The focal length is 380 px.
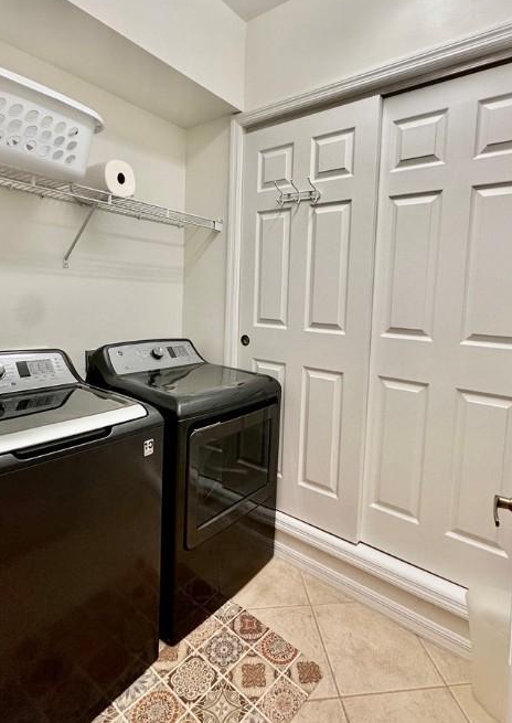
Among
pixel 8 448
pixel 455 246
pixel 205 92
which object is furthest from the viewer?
pixel 205 92

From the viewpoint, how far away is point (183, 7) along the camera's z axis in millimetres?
1545

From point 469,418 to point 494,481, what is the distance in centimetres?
23

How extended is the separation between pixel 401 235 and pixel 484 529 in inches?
45.9

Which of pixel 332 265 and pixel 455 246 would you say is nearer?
pixel 455 246

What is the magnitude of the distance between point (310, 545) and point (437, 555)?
21.7 inches

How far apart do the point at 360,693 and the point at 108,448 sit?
1.17 m

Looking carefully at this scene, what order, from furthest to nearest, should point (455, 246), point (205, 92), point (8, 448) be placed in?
point (205, 92) > point (455, 246) > point (8, 448)

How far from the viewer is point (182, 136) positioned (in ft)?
7.03

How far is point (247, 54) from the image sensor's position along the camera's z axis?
6.08 feet

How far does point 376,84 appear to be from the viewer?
152 cm

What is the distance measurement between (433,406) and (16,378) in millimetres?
1575

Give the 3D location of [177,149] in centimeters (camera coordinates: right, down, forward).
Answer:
(-46, -122, 212)

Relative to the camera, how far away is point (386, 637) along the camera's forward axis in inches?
62.9

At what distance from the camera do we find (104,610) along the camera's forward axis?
1.17 metres

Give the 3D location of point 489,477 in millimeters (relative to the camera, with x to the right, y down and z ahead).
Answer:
(856, 421, 1485)

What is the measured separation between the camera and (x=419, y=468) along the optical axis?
5.36 feet

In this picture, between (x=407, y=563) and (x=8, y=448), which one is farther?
(x=407, y=563)

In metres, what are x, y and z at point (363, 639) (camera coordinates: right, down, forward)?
(0.41, 1.07, 1.58)

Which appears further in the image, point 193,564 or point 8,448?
point 193,564

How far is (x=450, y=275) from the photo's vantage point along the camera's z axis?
58.3 inches

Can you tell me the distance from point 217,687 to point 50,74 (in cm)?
242

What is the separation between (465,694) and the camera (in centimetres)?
139
